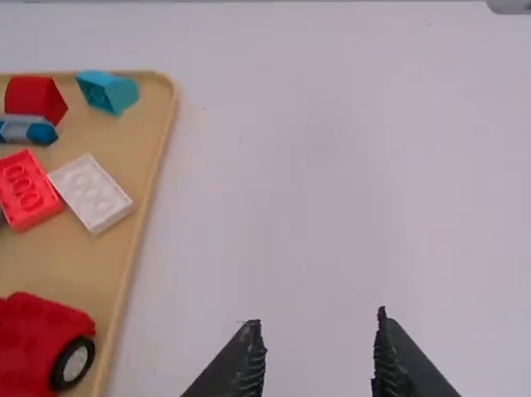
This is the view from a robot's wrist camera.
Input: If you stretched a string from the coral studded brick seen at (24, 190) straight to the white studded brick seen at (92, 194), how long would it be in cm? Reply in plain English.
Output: distance from the coral studded brick seen at (24, 190) to the white studded brick seen at (92, 194) is roughly 4.7 centimeters
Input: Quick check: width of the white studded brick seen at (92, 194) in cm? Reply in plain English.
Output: Measured across, the white studded brick seen at (92, 194) comes to 3.3 centimeters.
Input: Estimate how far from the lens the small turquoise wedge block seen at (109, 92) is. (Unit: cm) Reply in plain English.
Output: The small turquoise wedge block seen at (109, 92) is at a depth of 32.9 centimeters.
